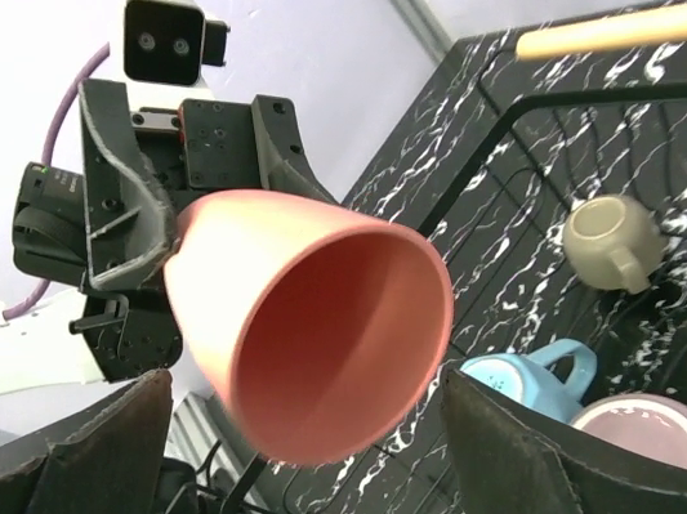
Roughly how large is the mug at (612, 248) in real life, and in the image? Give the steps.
Real span ≈ 7.2 cm
Edge pixels: (608, 289), (619, 196)
Span in the image = √((619 − 608)² + (289 − 196)²) = 94 px
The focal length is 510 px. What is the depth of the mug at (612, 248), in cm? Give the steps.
Depth = focal length × real span / span in the image = 510 × 7.2 / 94 = 39.1 cm
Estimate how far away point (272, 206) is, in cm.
15.7
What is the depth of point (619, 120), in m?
0.518
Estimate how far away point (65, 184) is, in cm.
30.2
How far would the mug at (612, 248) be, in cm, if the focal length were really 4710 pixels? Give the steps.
Depth = focal length × real span / span in the image = 4710 × 7.2 / 94 = 360.8 cm
